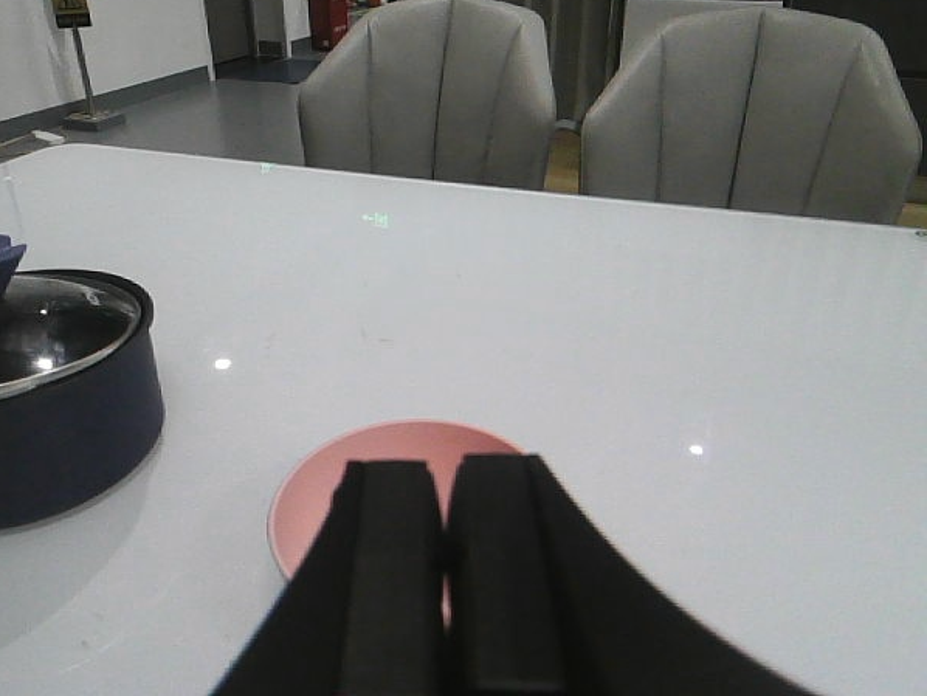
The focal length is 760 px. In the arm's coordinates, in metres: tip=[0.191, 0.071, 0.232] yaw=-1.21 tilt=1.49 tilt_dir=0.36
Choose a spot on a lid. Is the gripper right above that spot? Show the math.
Lid: at (56, 324)
Spot straight below the gripper: (446, 515)
Gap right in the picture ≈ -0.220 m
Gap up in the picture ≈ 0.298 m
Picture right, in the arm's axes = (cos(yaw), sin(yaw)) = (cos(-1.21), sin(-1.21)) = (0.353, -0.936)
Picture up, in the arm's axes = (-sin(yaw), cos(yaw)) = (0.936, 0.353)
Move = gap right × picture right + gap up × picture up = -0.220 × (0.353, -0.936) + 0.298 × (0.936, 0.353) = (0.201, 0.311) m
Goal = tip + move = (0.191, 0.071) + (0.201, 0.311) = (0.392, 0.382) m
Length of the move = √(0.201² + 0.311²) = 0.370 m
Lined up (within 0.02 m)? 0.370 ≥ 0.02, so no
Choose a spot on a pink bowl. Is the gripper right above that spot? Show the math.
Pink bowl: at (301, 503)
Spot straight below the gripper: (446, 515)
Gap right in the picture ≈ -0.076 m
Gap up in the picture ≈ 0.212 m
Picture right, in the arm's axes = (cos(yaw), sin(yaw)) = (cos(-1.21), sin(-1.21)) = (0.353, -0.936)
Picture up, in the arm's axes = (-sin(yaw), cos(yaw)) = (0.936, 0.353)
Move = gap right × picture right + gap up × picture up = -0.076 × (0.353, -0.936) + 0.212 × (0.936, 0.353) = (0.172, 0.146) m
Goal = tip + move = (0.191, 0.071) + (0.172, 0.146) = (0.363, 0.217) m
Length of the move = √(0.172² + 0.146²) = 0.226 m
Lined up (within 0.02 m)? 0.226 ≥ 0.02, so no
